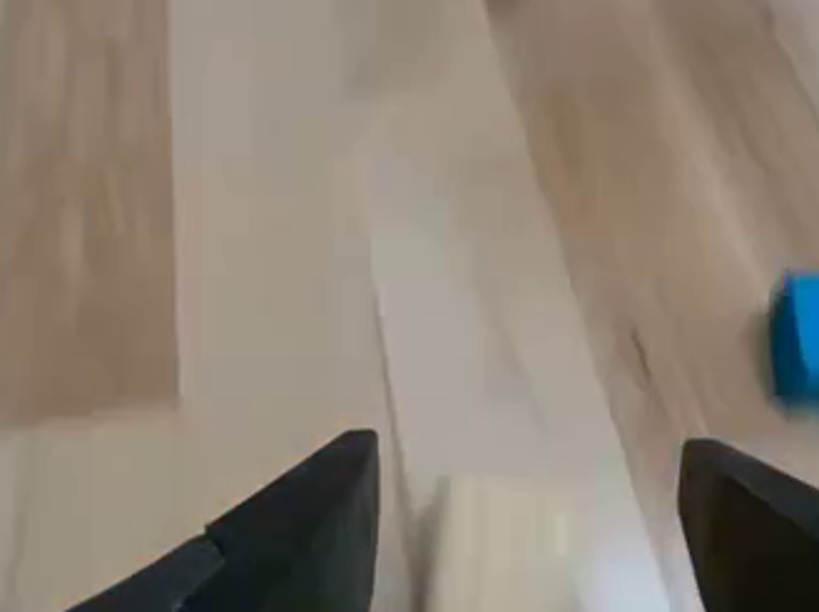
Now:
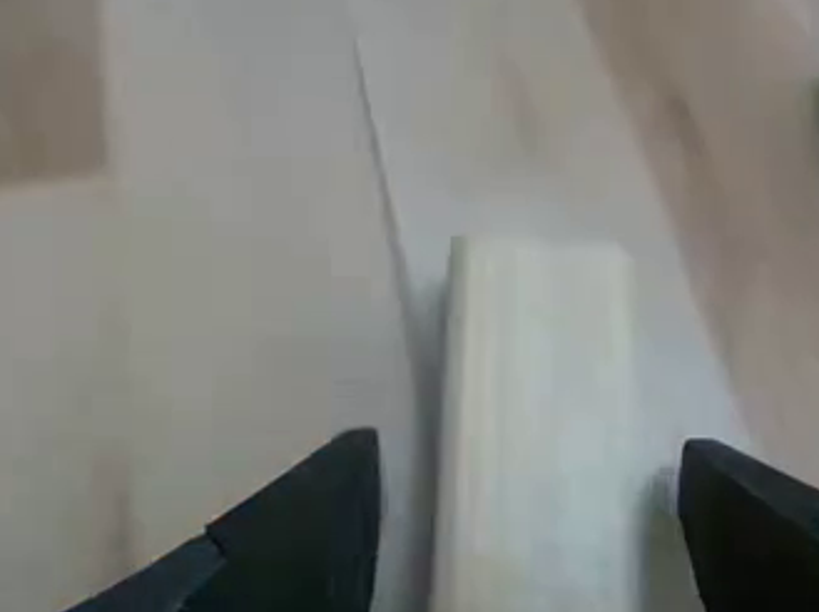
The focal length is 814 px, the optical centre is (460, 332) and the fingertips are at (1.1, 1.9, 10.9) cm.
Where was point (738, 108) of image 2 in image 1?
[683, 343]
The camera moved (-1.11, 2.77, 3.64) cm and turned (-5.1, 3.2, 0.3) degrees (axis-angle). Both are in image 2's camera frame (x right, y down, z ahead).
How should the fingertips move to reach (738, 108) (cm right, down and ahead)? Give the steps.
Match in image 1: (683, 343)
Lens distortion: small
Without the rotation = (683, 343) rotated by (5.1, -3.2, -0.3) degrees = (635, 270)
Parallax in y = 270 - 108 = 162 px
Pixels from centre = 270 - 332 = -62 px
Depth = (focal length · move down - pixels from centre · move ahead) / parallax = (814 · 2.77 - (-62) · 3.64) / 162 = (2254.78 - (-225.68)) / 162 = 2480.46 / 162 = 15.3 cm
Right of the camera = (x - centre x) · depth / focal length = (738 - 460) · 15.3 / 814 = 5.2 cm
Down from the camera = (y - centre y) · depth / focal length = (108 - 332) · 15.3 / 814 = -4.2 cm
From the fingertips = (right, down, depth) - fingertips = (5.2, -4.2, 15.3) - (1.1, 1.9, 10.9) = (4.1, -6.1, 4.4) cm
Is that point where the fingertips would close? no
